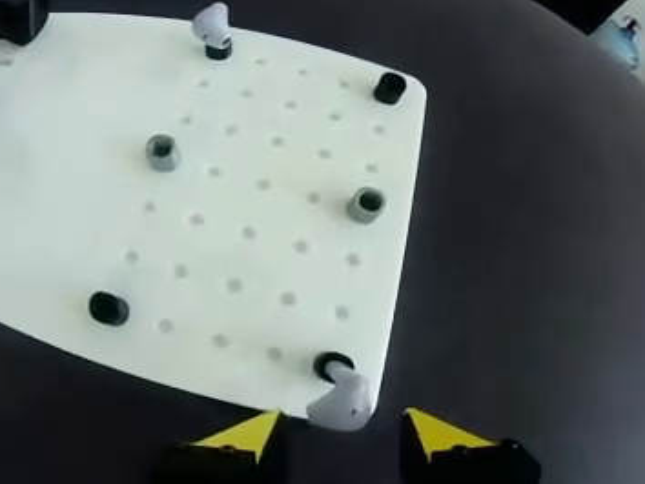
Question: The white board seen at column 252, row 126 or point column 449, row 28, which one's closer? Reply in plain English.
Answer: The white board seen at column 252, row 126, I think.

Question: Find the depth of the pale earbud seen at column 339, row 397. Roughly is fine. Reply in plain English.
Answer: Approximately 4 in.

Question: Using depth, how far is the pale earbud seen at column 339, row 397 from the white board seen at column 252, row 126? Roughly is fine. Reply in plain English.
Answer: Just about 4 in.

Question: Which sits closer to the camera, point column 201, row 463 or point column 53, row 77, in this frame? Reply in plain English.
Answer: Point column 201, row 463 is closest.

Question: Estimate the distance that separates point column 46, row 439 and point column 62, row 168. Roughly is fine. Reply in plain English.
Answer: approx 4 in

